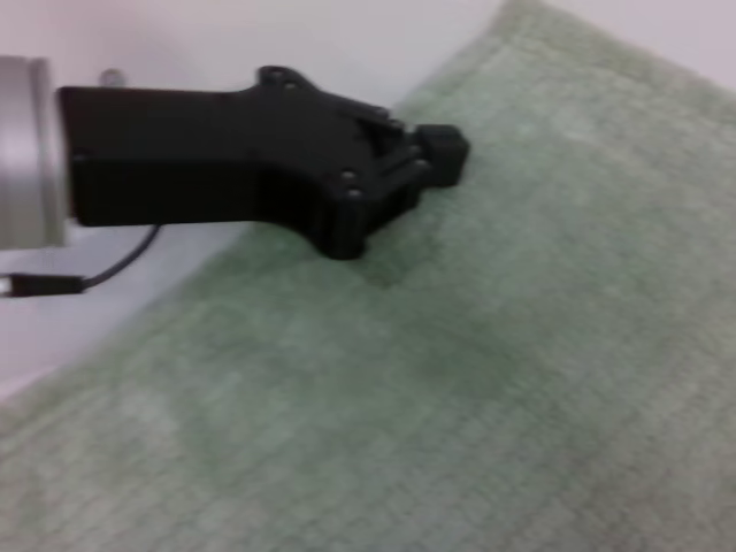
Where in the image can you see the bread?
Not in frame
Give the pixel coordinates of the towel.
<460, 381>
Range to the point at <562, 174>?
0.272 m
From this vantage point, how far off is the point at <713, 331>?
0.232 m
